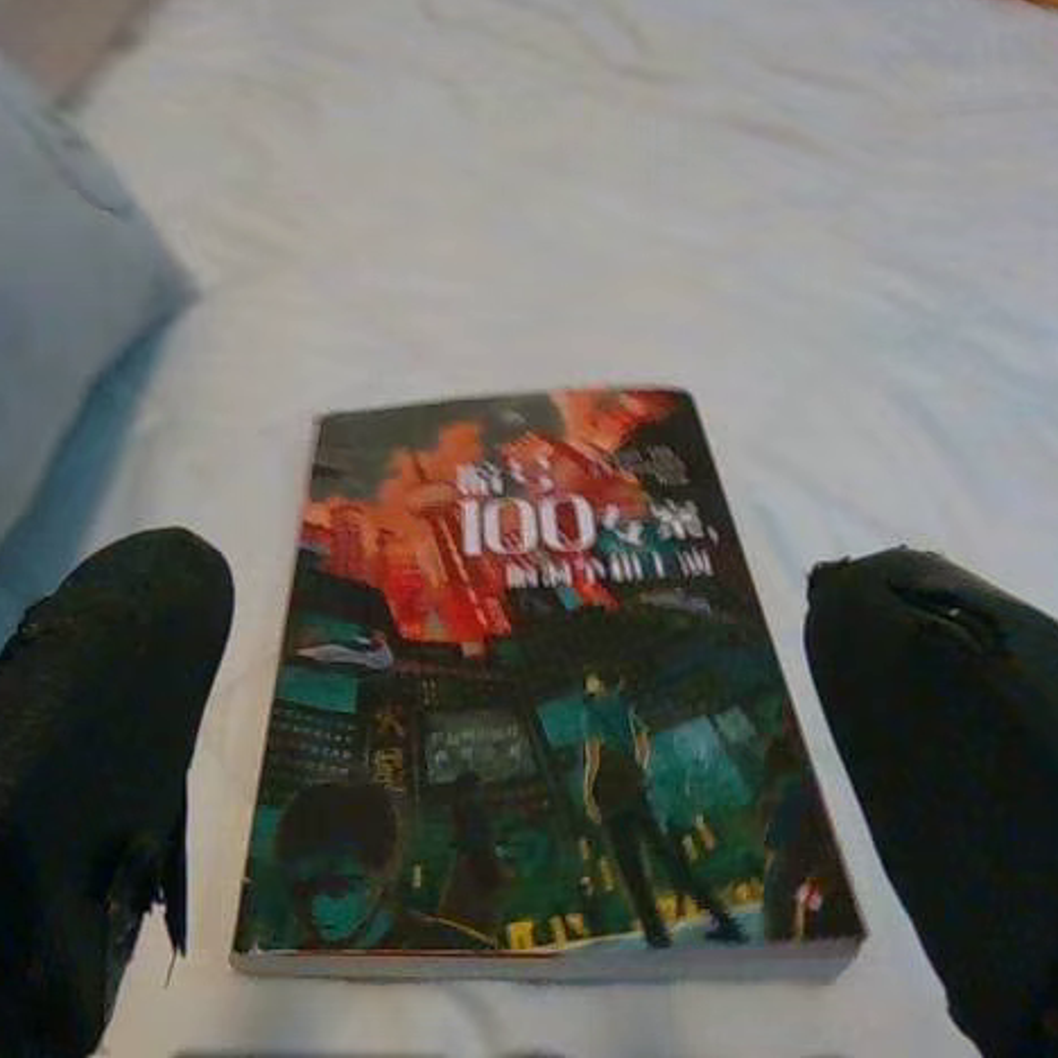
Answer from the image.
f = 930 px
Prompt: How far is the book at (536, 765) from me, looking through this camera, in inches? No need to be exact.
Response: 10 inches.

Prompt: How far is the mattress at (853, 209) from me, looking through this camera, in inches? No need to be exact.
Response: 20 inches.

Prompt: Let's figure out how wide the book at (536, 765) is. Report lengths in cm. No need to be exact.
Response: 15 centimetres.

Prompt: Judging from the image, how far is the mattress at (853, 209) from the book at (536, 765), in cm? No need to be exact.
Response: 40 centimetres.

